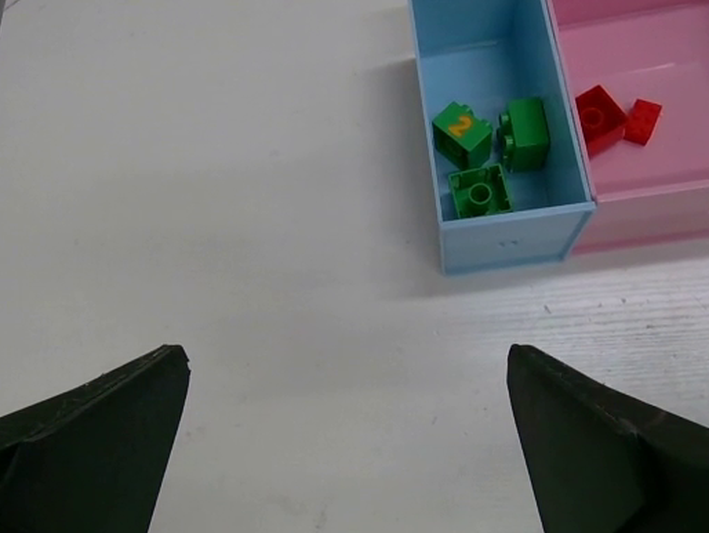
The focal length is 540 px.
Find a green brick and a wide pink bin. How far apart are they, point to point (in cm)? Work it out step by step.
Green brick: pixel (462, 137), depth: about 31.7 cm
Wide pink bin: pixel (693, 35), depth: about 34.7 cm
Difference in the image plane: about 17.4 cm
Depth difference = 34.7 - 31.7 = 3.0 cm
Total distance = sqrt(difference in the image plane^2 + depth difference^2) = sqrt(17.4^2 + 3.0^2) = 17.7 cm
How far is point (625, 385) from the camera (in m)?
0.299
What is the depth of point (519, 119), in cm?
31.6
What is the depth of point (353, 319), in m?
0.334
